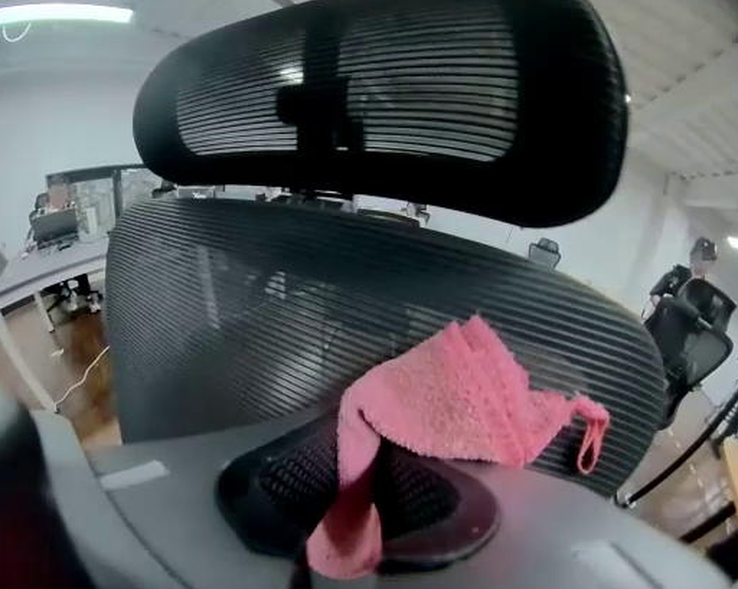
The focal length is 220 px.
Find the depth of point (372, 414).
0.079 metres
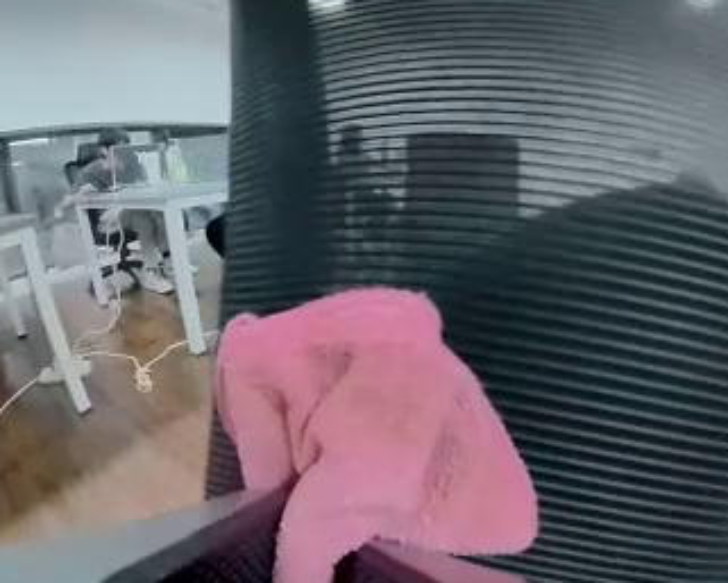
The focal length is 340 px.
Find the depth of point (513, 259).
0.108 metres
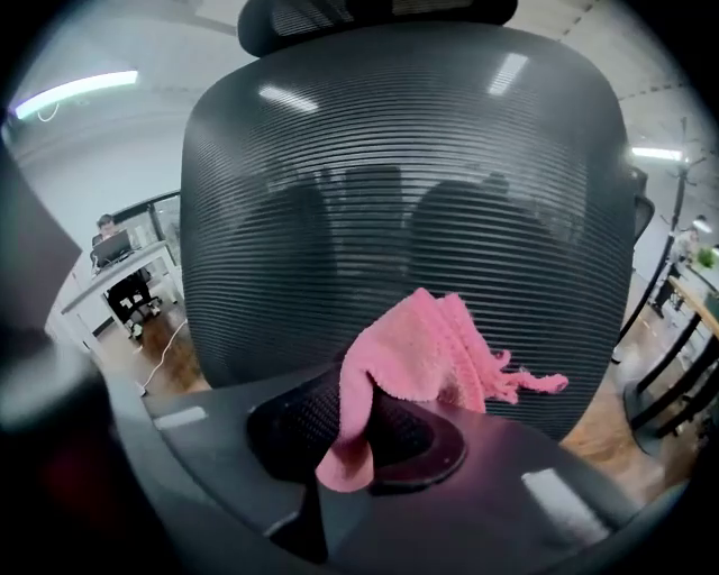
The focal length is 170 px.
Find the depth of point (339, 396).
0.080 metres
